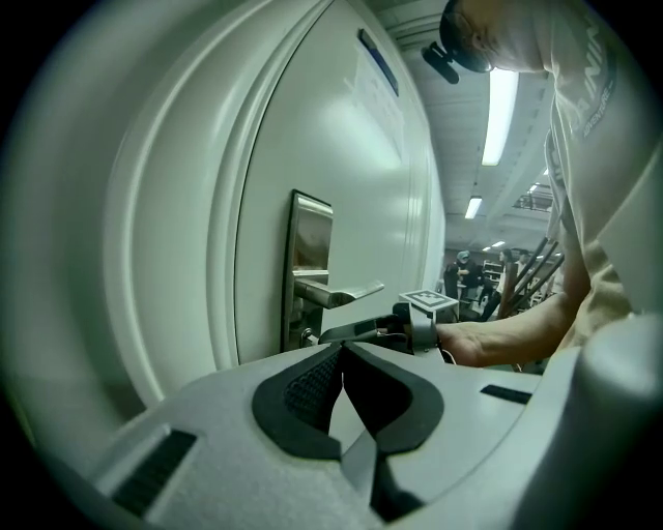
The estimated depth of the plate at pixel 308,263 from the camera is 21 cm.
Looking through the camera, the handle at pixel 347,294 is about 19 cm away.
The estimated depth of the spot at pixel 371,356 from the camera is 8 cm.
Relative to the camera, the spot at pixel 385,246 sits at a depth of 43 cm.
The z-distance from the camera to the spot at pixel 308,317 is 22 cm.
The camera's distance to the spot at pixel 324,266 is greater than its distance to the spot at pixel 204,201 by 13 cm.
